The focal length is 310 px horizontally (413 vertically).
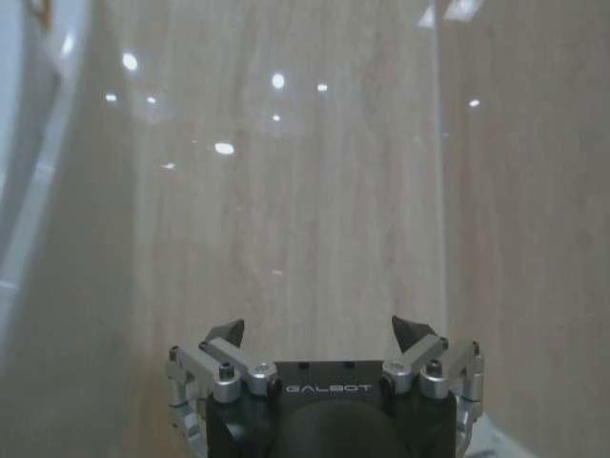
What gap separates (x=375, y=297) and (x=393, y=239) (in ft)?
0.31

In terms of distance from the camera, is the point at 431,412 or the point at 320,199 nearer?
the point at 431,412

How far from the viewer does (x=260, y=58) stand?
0.64 metres

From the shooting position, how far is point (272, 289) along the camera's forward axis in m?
0.59

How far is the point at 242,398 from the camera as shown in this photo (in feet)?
0.39

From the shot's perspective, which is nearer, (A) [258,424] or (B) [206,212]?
(A) [258,424]

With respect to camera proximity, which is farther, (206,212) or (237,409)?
(206,212)

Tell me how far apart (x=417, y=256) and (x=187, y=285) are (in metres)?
0.46

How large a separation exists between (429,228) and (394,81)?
25.0 cm

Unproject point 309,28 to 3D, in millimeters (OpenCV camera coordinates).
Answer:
(5, -341, 659)

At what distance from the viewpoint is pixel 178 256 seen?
22.81 inches

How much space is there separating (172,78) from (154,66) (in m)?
0.04

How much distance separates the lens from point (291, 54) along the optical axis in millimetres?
648

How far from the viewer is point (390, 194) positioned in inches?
24.89

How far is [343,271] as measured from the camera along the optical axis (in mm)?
608

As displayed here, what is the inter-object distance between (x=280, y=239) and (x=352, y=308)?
0.17m

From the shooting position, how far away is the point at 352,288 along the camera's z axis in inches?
23.90

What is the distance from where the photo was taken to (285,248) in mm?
601

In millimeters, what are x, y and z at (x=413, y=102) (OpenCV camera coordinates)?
(229, -220, 658)

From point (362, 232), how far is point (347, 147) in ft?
0.45

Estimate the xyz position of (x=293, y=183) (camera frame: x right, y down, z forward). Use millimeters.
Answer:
(-28, -82, 614)
